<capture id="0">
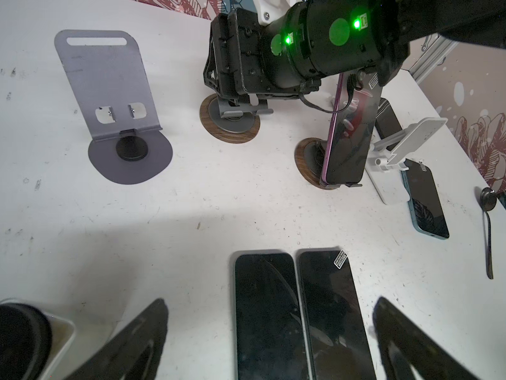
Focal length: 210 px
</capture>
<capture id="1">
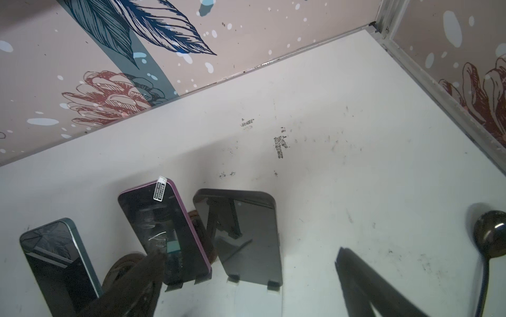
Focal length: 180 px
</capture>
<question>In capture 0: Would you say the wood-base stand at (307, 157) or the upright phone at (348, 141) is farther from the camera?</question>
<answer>The wood-base stand.</answer>
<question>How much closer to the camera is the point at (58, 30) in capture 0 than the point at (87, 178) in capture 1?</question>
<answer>9.8 centimetres.</answer>
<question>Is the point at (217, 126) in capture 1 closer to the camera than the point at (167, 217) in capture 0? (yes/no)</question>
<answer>No.</answer>
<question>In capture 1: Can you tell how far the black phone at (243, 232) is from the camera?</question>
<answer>~16.6 centimetres.</answer>
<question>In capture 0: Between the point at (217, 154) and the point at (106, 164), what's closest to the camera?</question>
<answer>The point at (106, 164).</answer>
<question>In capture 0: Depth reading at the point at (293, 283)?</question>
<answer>~24.3 centimetres.</answer>
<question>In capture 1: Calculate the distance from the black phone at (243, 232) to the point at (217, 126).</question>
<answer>~27.8 centimetres.</answer>
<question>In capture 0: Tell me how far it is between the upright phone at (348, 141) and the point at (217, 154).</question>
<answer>~18.1 centimetres.</answer>
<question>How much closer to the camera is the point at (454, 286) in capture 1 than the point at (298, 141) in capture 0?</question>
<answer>14.3 centimetres.</answer>
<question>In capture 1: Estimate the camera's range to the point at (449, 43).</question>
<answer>~33.7 centimetres.</answer>
